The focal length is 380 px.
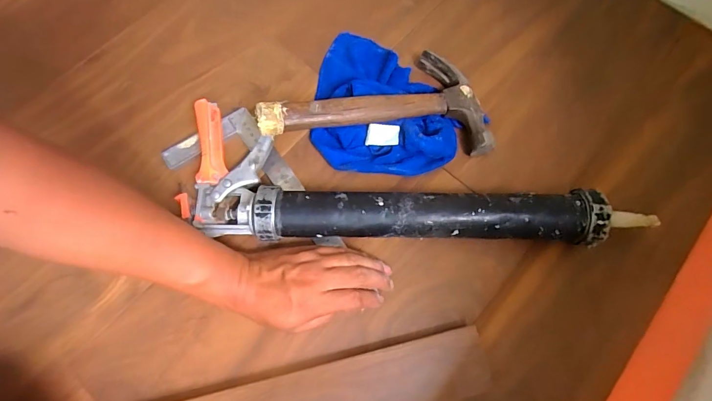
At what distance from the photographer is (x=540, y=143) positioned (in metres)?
0.499

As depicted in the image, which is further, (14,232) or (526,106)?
(526,106)

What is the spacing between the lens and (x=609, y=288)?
438 mm

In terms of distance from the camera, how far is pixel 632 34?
1.794 feet

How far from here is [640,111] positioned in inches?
20.14

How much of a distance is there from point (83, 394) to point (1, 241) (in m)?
0.213

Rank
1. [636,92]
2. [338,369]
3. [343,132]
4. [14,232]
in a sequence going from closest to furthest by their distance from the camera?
[14,232]
[338,369]
[343,132]
[636,92]

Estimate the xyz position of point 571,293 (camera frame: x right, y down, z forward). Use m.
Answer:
(0.246, 0.106, 0.439)

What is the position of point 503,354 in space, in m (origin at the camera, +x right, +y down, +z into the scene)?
(0.162, 0.168, 0.421)

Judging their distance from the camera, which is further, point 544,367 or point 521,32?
point 521,32

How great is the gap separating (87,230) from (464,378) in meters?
0.369

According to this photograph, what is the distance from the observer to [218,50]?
54.0 cm

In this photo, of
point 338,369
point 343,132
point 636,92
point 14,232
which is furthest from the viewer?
point 636,92

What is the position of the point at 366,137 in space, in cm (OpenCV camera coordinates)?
(1.2, -7.7, 46.7)

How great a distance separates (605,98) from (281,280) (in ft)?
1.577

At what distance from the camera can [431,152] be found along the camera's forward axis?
462 mm

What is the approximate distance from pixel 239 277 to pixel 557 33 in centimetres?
53.0

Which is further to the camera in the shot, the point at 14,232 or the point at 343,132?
the point at 343,132

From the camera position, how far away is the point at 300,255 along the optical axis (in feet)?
1.341

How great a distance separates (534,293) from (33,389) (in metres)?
0.547

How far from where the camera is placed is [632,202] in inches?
18.56

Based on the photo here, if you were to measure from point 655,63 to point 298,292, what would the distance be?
56.9cm

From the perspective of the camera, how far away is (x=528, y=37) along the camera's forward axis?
0.542 meters
